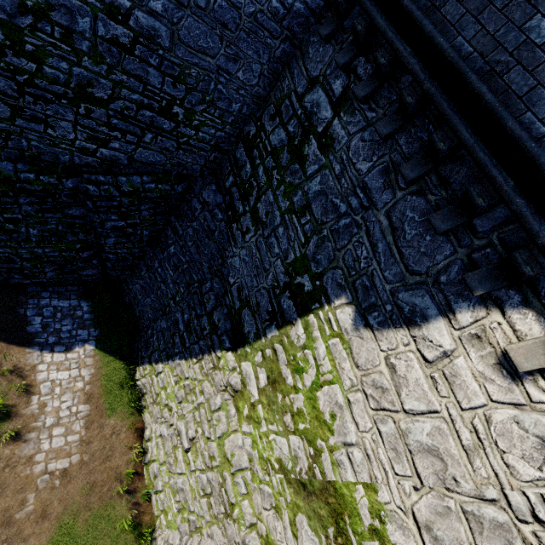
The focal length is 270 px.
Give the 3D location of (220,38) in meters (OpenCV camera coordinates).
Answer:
(-1.17, -5.22, 6.08)

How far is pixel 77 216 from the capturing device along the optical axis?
8.93 metres

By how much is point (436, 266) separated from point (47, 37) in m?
8.29

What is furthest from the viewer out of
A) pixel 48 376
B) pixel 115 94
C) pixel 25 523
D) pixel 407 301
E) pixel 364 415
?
pixel 48 376

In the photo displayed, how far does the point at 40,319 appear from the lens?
10.1 metres

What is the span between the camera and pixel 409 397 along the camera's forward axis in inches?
174

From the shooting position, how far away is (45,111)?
21.1 ft

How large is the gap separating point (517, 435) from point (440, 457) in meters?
1.10

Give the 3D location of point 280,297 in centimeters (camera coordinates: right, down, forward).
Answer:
(20, 63, 680)

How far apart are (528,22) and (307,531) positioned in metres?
9.16

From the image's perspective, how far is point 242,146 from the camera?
328 inches

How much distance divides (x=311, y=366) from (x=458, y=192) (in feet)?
13.9

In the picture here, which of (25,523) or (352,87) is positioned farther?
(25,523)

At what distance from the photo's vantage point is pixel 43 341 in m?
9.91

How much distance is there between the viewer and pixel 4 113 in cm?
623

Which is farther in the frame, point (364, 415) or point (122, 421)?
point (122, 421)

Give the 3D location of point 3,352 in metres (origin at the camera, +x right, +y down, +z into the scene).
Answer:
(-9.00, 2.70, 9.13)

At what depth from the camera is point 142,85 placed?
6.49 metres

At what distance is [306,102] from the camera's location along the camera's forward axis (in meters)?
6.39

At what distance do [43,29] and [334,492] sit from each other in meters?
10.6

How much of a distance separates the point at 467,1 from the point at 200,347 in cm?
947

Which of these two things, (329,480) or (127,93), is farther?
(127,93)

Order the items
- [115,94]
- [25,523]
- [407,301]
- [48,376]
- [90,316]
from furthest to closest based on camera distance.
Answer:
[90,316] > [48,376] > [25,523] > [115,94] > [407,301]
